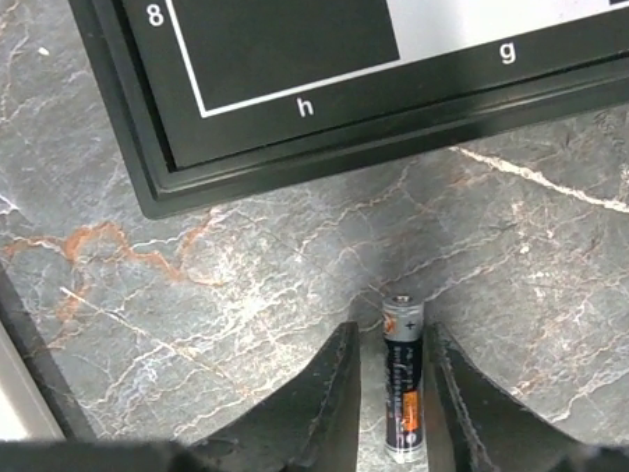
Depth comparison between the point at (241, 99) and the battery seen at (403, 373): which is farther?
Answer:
the battery seen at (403, 373)
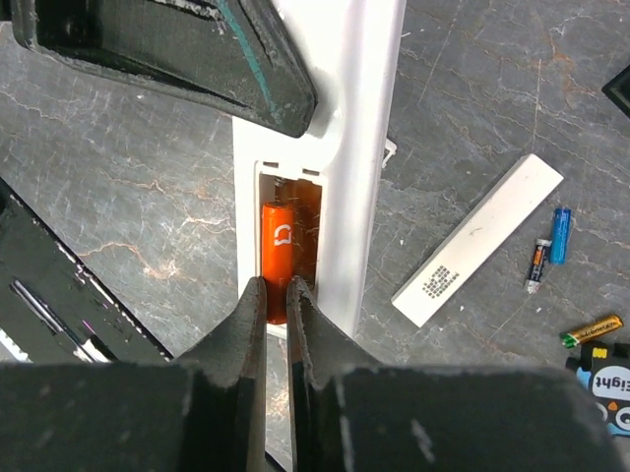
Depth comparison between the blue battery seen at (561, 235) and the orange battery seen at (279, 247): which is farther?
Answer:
the blue battery
